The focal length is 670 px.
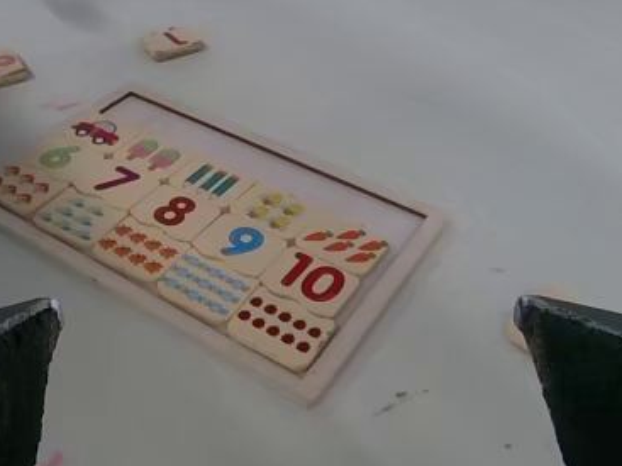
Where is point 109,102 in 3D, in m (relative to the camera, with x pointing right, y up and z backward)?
(-0.114, 0.074, -0.363)

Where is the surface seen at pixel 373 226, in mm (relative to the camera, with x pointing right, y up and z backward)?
(27, 3, -305)

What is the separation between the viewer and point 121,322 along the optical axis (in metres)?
0.247

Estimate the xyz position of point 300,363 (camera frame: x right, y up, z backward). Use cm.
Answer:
(-0.4, -4.8, -24.1)

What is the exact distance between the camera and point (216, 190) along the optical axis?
31.0 cm

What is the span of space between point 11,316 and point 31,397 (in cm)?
1.2

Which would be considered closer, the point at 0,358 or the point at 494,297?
the point at 0,358

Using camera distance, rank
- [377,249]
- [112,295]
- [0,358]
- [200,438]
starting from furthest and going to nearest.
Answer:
[377,249], [112,295], [200,438], [0,358]

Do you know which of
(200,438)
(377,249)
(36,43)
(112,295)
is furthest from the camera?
(36,43)

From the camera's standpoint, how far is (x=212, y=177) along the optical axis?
31.7 centimetres

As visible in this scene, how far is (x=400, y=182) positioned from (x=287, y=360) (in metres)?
0.127

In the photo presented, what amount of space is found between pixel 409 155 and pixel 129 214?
0.148 meters

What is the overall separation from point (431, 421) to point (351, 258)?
0.080 meters

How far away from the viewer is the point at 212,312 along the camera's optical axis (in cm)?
25.4

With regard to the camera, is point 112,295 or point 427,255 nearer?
point 112,295

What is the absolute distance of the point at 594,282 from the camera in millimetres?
294

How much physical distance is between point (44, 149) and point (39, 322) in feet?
0.845

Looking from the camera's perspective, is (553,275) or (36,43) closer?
(553,275)

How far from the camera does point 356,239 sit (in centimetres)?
29.5

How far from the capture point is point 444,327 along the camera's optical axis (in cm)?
26.5

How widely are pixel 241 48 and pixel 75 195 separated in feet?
0.574

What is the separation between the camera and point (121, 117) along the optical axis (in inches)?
13.97

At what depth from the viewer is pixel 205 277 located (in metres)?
0.267
